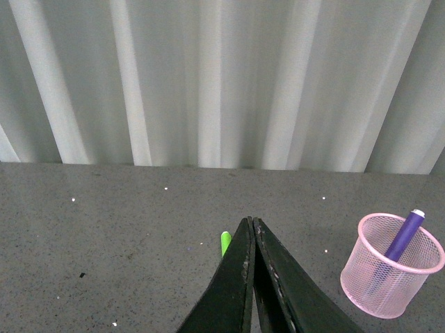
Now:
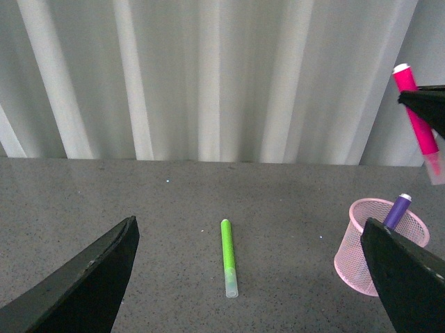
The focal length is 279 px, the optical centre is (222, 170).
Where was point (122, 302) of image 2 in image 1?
[115, 324]
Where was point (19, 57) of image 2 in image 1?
[12, 58]
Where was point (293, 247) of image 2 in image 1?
[297, 262]
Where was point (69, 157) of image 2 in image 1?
[64, 162]
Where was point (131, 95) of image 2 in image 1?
[129, 99]
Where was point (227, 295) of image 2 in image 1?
hidden
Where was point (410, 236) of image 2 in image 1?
[423, 256]
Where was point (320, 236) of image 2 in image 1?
[325, 251]
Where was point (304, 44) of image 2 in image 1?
[310, 47]
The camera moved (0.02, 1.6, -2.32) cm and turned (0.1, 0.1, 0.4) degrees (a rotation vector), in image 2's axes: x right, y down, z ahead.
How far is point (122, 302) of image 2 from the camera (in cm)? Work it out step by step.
Match in image 1: (115, 324)
Lens distortion: small
Corrected for the turn = (115, 324) rotated by (-0.1, -0.1, -0.4) degrees = (115, 325)
Disparity in y = 325 - 302 = 23 px
Pixels from centre = 325 - 170 = 155 px
Depth = (focal length * move down - pixels from centre * move ahead) / disparity = (279 * 1.6 - 155 * (-2.32)) / 23 = (446.4 - (-359.6)) / 23 = 806 / 23 = 35.0 cm
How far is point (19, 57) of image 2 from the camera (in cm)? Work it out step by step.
Match in image 1: (12, 58)
Lens distortion: small
Corrected for the turn = (12, 58) rotated by (-0.1, -0.1, -0.4) degrees = (11, 60)
Disparity in x = 11 - 19 = -8 px, too small to triangulate
Estimated depth: about 54.9 cm
